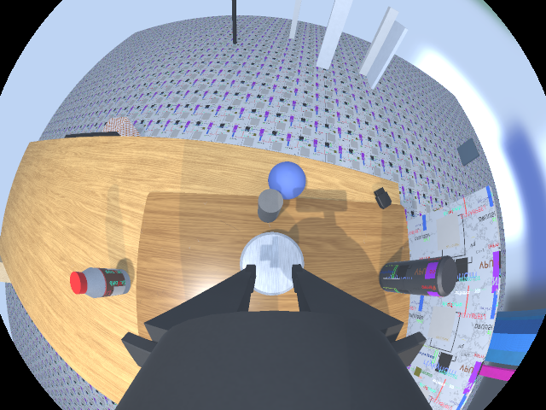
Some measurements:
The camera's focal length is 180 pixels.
Looking at this photo, what's the depth of pixel column 433, row 315? (Unit: centimetres) Answer: 31.4 cm
hey which is further back, the cylinder at column 270, row 205 or pixel column 438, row 163 Answer: Pixel column 438, row 163
Is the bottle at column 100, row 282 in excess of 10 cm from the lens? Answer: Yes
